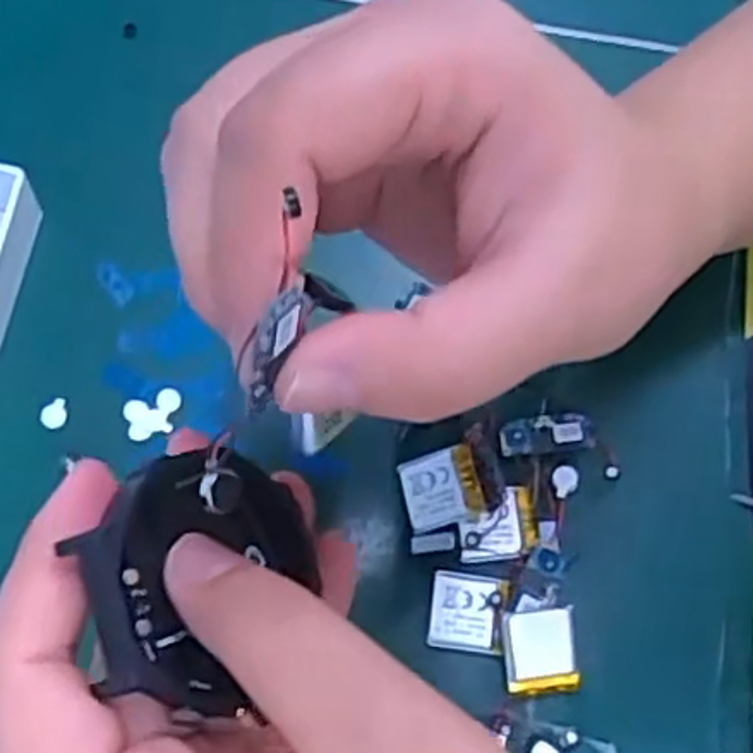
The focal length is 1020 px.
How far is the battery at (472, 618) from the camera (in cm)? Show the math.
Edges: (473, 574), (462, 652)
Real size ≈ 2.2 cm
Size in pixels = √((473 − 462)² + (652 − 574)²) = 79 px
Depth = focal length × real size ÷ size in pixels = 1020 × 2.2 ÷ 79 = 28.4 cm
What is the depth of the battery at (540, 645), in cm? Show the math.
Edges: (540, 610), (540, 693)
Real size ≈ 2.3 cm
Size in pixels = 693 − 610 = 83 px
Depth = focal length × real size ÷ size in pixels = 1020 × 2.3 ÷ 83 = 28.3 cm
